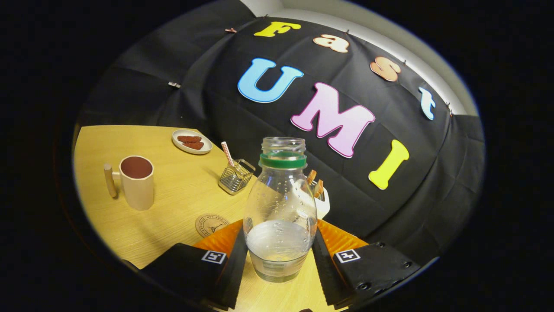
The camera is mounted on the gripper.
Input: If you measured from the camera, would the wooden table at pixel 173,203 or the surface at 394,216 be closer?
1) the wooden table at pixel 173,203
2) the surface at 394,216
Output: 1
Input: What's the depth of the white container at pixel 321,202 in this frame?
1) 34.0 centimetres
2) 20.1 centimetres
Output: 1
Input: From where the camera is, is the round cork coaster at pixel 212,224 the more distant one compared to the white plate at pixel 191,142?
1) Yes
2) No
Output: 2
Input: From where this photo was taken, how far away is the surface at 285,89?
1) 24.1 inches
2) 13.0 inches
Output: 1
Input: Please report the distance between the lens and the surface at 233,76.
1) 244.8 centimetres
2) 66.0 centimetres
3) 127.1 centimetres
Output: 2
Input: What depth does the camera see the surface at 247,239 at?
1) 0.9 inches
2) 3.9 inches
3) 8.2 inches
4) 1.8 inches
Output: 2
